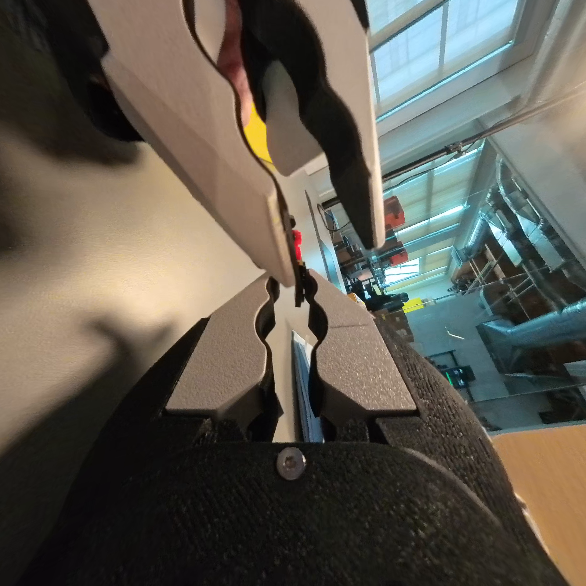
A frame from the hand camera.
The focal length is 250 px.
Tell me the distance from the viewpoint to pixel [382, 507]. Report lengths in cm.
Around 4 cm.
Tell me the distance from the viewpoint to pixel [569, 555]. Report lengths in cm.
Around 30 cm.
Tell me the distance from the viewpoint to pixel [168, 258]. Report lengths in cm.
Around 15 cm.
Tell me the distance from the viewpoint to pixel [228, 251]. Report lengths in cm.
Around 21 cm.
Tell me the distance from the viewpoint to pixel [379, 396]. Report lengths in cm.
Around 7 cm.
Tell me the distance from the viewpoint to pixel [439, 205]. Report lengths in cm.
Around 487 cm.
